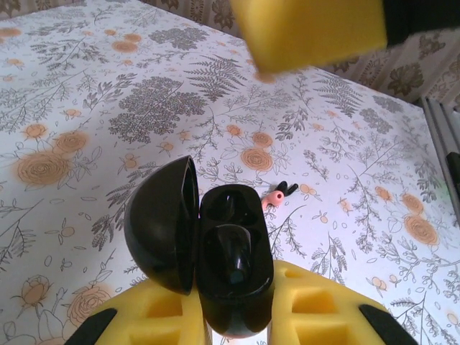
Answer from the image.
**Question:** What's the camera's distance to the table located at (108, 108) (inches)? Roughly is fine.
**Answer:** roughly 13 in

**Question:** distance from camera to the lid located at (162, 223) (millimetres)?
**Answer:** roughly 64 mm

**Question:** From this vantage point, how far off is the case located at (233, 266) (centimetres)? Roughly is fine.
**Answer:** roughly 6 cm

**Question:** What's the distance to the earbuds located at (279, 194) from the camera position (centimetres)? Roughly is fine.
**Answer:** roughly 28 cm

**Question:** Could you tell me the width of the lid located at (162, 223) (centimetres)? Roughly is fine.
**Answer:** roughly 2 cm

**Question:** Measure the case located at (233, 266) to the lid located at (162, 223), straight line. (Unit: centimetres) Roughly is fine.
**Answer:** roughly 2 cm

